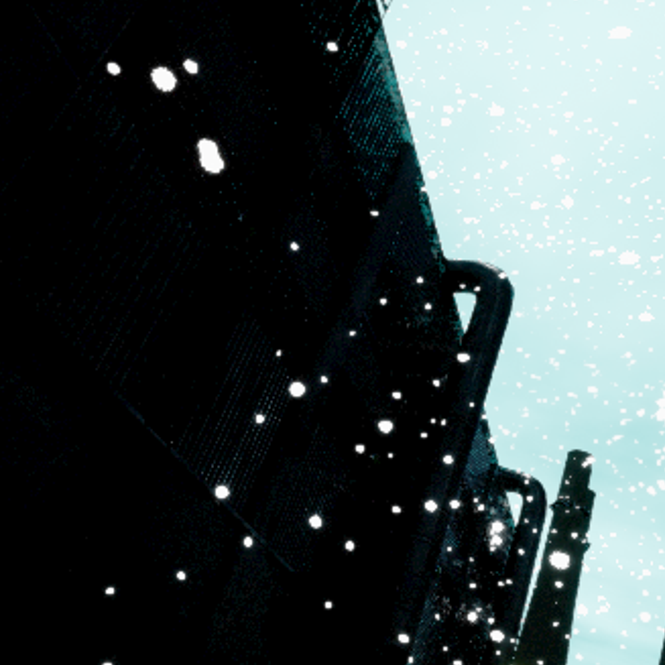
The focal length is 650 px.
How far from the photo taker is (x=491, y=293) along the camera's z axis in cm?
1957

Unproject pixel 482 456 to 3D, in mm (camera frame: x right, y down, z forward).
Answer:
(5625, 4969, 26805)

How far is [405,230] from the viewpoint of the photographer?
680 inches

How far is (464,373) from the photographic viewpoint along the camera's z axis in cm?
1816

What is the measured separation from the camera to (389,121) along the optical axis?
15.8 metres

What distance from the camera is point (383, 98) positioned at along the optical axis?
15.4 metres

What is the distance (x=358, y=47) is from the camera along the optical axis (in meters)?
13.4

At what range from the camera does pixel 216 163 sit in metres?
3.45

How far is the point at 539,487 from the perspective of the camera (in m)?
30.0

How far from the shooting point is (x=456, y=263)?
20.7 meters
